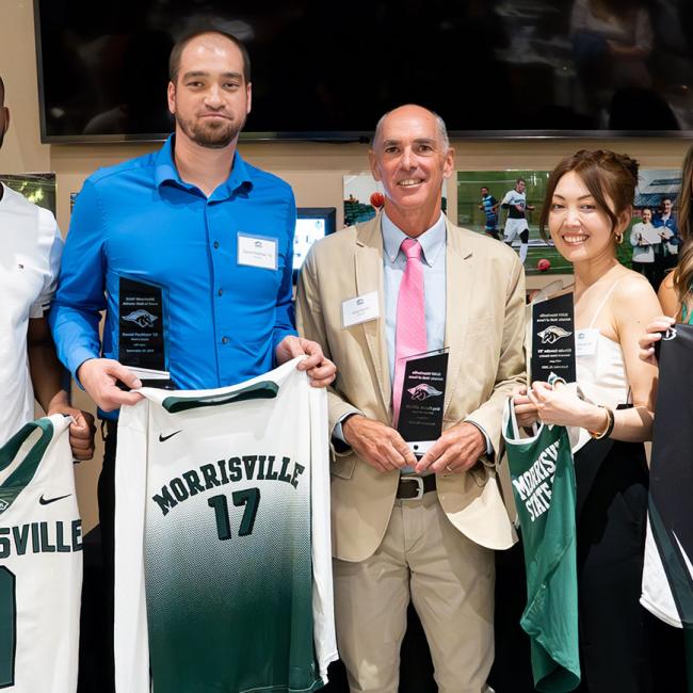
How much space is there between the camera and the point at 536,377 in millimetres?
2107

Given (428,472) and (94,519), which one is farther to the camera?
(94,519)

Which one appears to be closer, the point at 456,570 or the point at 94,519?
the point at 456,570

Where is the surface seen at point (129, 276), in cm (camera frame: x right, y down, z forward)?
(-56, -18, 212)

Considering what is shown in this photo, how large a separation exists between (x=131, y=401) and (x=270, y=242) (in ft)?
1.99

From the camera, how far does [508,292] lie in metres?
2.33

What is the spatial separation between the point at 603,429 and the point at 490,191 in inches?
71.4

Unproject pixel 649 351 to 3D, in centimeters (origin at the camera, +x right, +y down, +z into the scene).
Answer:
(75, 1, 204)

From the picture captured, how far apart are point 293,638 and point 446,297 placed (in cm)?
99

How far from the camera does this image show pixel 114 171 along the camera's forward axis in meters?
2.19

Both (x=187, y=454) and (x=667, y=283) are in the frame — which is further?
(x=667, y=283)

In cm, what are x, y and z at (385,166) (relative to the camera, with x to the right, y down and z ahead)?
(11, -51, 232)

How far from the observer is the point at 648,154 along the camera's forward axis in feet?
12.1

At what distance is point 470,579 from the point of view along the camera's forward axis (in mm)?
2258

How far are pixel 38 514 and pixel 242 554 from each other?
20.0 inches

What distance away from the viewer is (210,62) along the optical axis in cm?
216

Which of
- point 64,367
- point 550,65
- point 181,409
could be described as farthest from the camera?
point 550,65

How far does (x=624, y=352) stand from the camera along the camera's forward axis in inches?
84.9

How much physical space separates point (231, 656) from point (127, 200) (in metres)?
1.21

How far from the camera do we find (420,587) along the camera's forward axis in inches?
90.4

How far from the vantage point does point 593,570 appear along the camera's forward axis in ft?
6.97

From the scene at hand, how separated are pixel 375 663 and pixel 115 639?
724mm

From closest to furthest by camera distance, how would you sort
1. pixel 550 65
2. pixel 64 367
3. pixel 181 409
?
1. pixel 181 409
2. pixel 64 367
3. pixel 550 65
